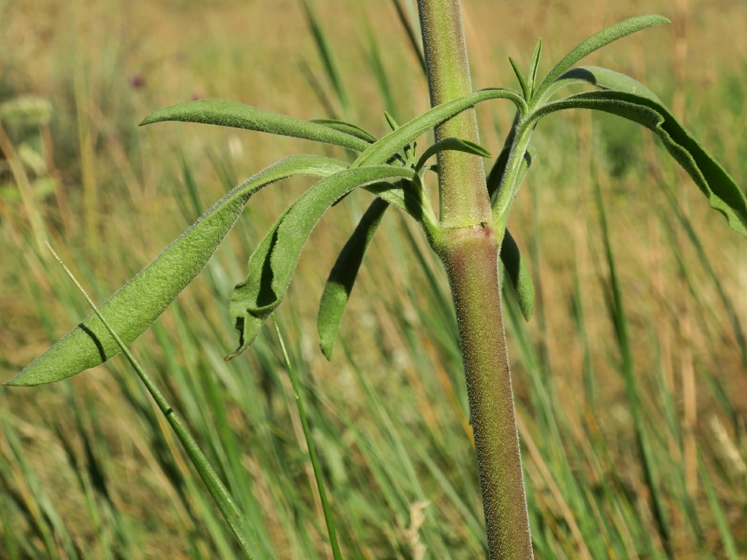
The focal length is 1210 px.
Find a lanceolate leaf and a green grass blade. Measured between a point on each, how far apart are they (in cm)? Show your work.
Lanceolate leaf: at (160, 280), depth ≈ 16.6 cm
Green grass blade: at (629, 373), depth ≈ 29.9 cm
Offset in the image plane ≈ 9.8 cm
Depth offset = 29.9 − 16.6 = 13.3 cm
Total distance = √(offset in the image plane² + depth offset²) = √(9.8² + 13.3²) = 16.5 cm
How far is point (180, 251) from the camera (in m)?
0.167
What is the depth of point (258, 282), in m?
0.164
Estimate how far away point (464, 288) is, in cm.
17.4
